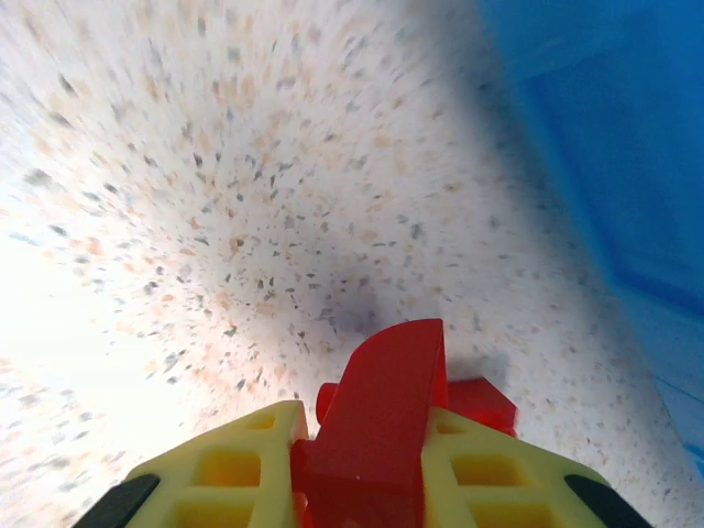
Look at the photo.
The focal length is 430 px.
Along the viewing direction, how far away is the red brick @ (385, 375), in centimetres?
8.5 centimetres
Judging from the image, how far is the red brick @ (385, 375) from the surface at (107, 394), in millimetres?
81 millimetres
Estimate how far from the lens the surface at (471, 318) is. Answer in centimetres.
14.3 centimetres
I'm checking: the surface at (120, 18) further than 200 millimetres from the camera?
no
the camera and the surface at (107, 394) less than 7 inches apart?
yes
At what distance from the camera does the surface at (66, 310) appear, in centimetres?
10.7 centimetres
